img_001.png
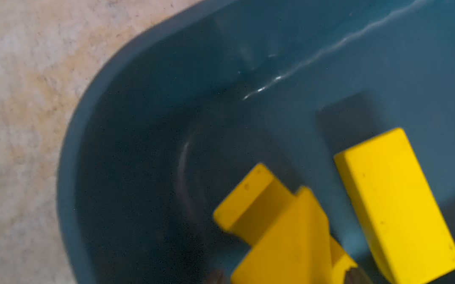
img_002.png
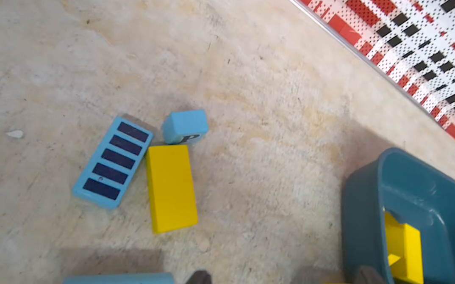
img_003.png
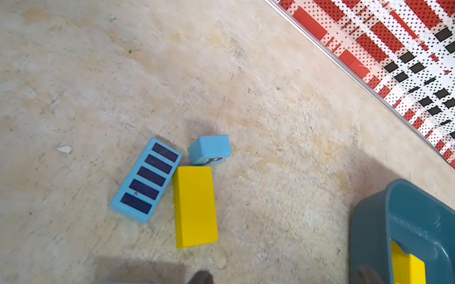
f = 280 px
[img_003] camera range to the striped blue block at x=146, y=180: 24.0cm.
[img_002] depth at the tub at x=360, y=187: 30.2cm.
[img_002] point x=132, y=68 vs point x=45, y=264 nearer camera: Point x=45, y=264.
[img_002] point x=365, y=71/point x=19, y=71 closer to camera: Point x=19, y=71.
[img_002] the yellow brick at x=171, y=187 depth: 23.4cm.
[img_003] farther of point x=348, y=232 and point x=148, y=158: Point x=348, y=232.
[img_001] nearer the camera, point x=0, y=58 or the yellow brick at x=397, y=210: The yellow brick at x=397, y=210.
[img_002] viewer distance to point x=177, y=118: 23.8cm.
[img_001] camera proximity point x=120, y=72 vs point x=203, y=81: Point x=120, y=72.
